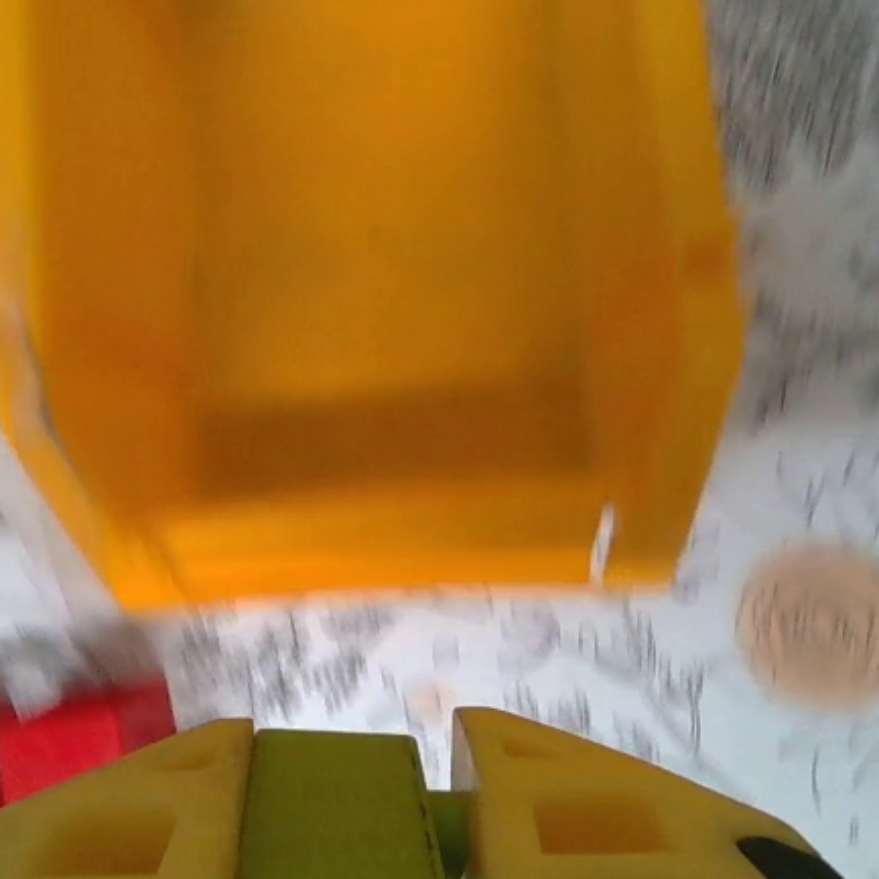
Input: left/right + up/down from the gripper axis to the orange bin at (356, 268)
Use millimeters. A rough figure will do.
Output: right by 4 millimetres and up by 28 millimetres
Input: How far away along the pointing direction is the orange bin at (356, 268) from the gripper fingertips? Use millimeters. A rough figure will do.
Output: about 134 millimetres
